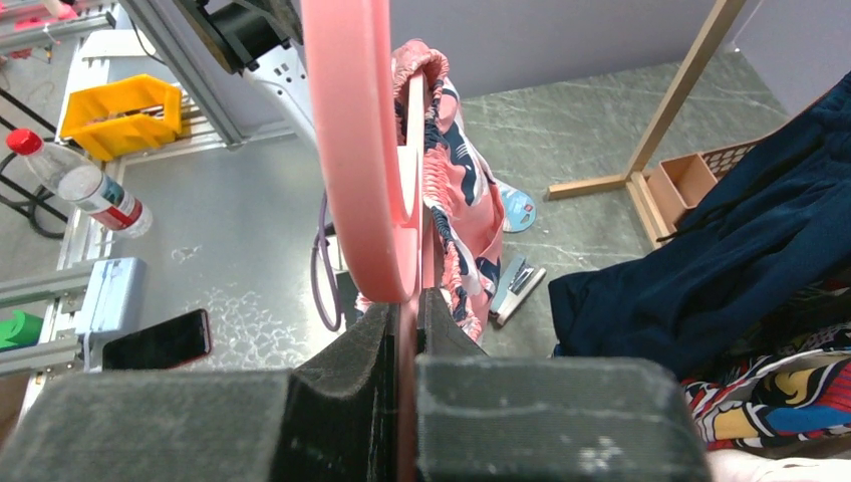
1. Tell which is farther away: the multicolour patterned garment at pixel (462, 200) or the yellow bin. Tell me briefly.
It would be the yellow bin.
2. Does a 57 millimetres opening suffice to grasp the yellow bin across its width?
no
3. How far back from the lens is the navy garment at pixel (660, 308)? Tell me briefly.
The depth is 363 millimetres.
